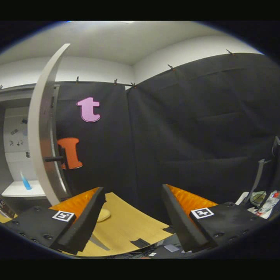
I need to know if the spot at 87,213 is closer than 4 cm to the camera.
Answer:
No
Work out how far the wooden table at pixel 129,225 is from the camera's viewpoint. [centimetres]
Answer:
52.8 cm
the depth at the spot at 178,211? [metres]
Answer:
0.087 m
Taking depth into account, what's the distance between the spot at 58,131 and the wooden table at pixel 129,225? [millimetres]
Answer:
880 mm
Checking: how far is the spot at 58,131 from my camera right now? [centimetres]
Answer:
82.4 cm
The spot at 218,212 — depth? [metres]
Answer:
0.067 m
